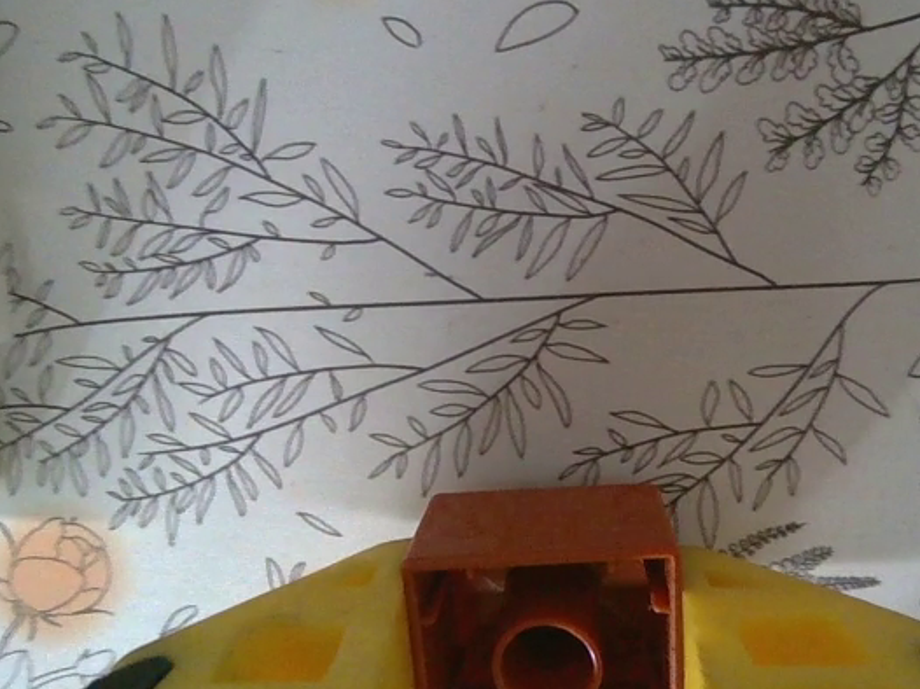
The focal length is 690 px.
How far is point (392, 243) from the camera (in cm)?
9.7
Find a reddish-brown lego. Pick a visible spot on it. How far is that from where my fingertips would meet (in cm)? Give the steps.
Where the fingertips would meet: at (545, 577), depth ≈ 9.3 cm
Reddish-brown lego: at (544, 616), depth ≈ 8.1 cm
Forward = object depth - fingertip depth = 8.1 - 9.3 = -1.2 cm
Right of the fingertips ≈ 0.0 cm
Down from the fingertips ≈ 0.0 cm
Distance = sqrt(forward^2 + right^2 + down^2) = sqrt((-1.2)^2 + 0.0^2 + 0.0^2) = 1.2 cm
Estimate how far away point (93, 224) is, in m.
0.101
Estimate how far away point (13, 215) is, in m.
0.102
